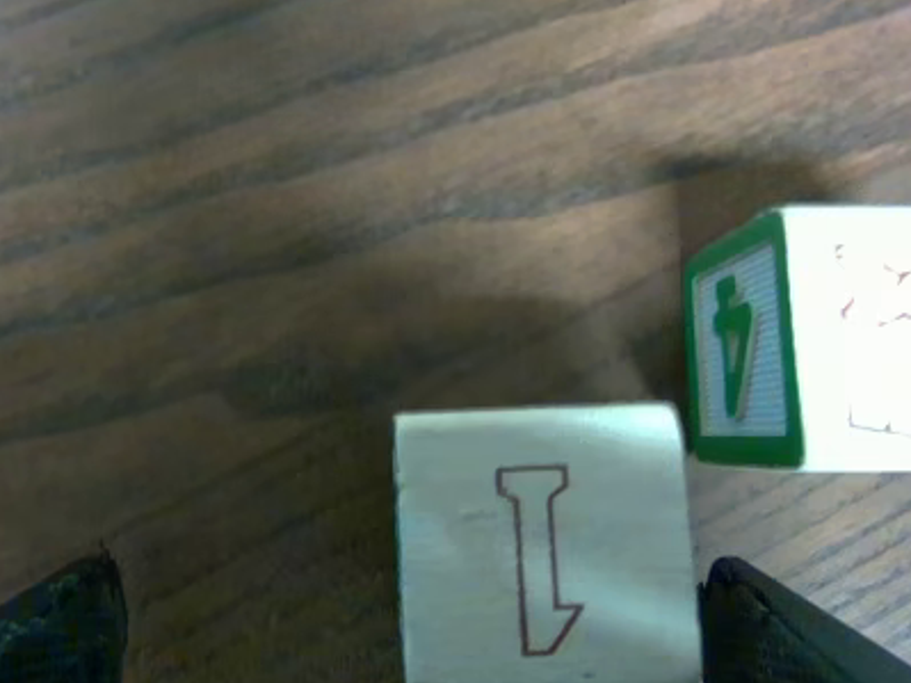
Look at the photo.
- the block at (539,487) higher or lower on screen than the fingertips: higher
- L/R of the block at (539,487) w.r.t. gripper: right
